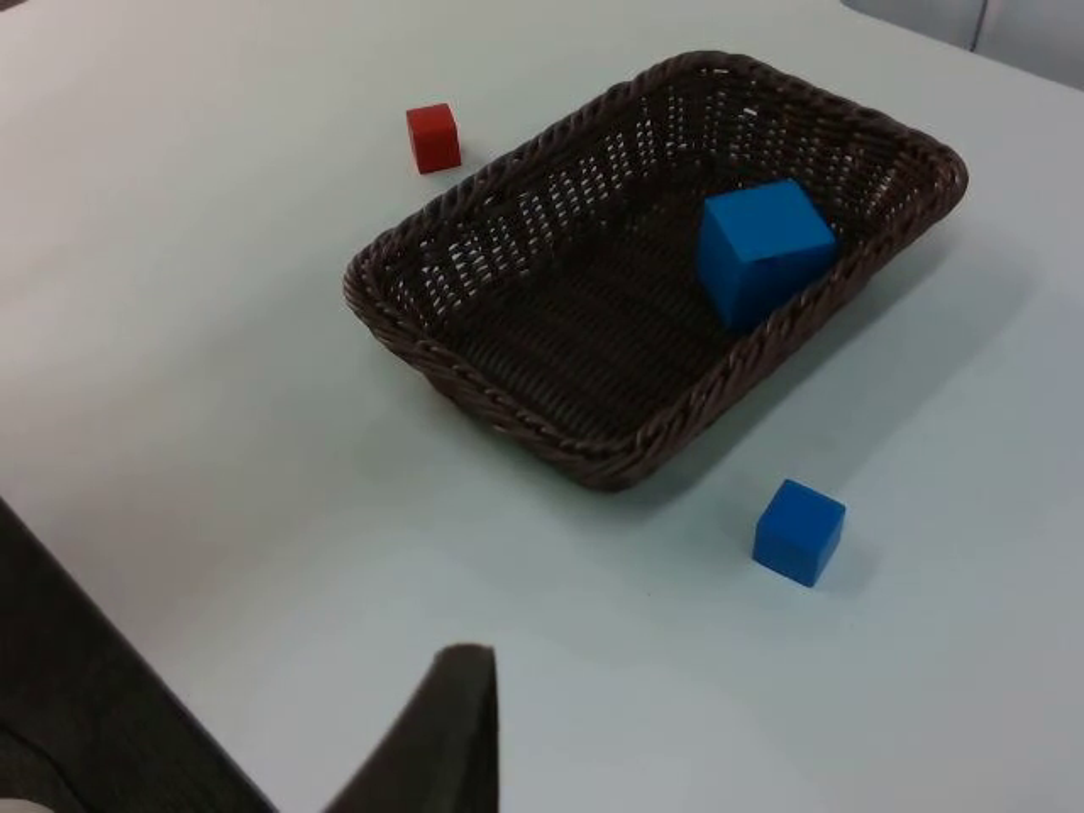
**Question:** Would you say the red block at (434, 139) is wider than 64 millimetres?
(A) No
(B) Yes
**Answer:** (A)

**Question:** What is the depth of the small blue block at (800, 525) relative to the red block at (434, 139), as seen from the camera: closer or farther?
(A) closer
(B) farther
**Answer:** (A)

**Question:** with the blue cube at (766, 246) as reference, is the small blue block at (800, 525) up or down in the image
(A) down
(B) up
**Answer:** (A)

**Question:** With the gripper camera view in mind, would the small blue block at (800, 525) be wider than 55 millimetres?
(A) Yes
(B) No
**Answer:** (B)

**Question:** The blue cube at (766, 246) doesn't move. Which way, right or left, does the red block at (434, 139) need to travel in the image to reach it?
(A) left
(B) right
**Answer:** (B)

